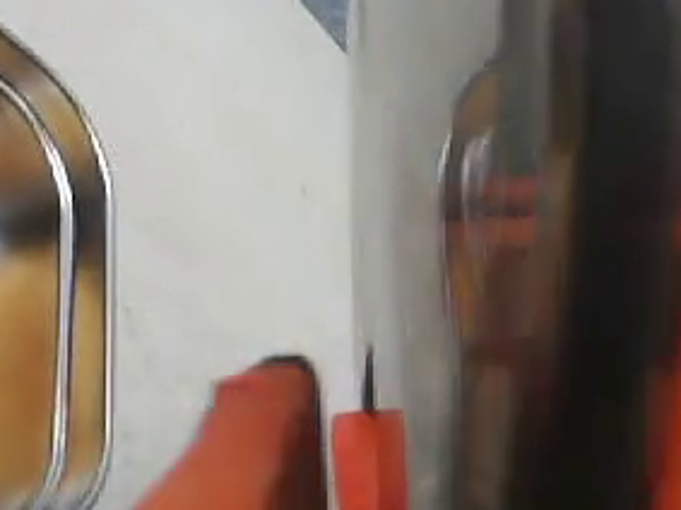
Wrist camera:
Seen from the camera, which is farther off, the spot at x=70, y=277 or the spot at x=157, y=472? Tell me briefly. Looks like the spot at x=157, y=472.
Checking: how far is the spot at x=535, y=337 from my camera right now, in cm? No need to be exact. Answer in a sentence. That's 6 centimeters.
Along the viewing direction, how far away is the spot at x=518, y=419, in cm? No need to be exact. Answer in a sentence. The camera is 7 centimeters from the spot at x=518, y=419.
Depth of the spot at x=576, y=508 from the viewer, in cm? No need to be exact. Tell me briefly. Estimated at 7 centimeters.
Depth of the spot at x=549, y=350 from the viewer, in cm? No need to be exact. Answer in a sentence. It's roughly 6 centimeters from the lens.
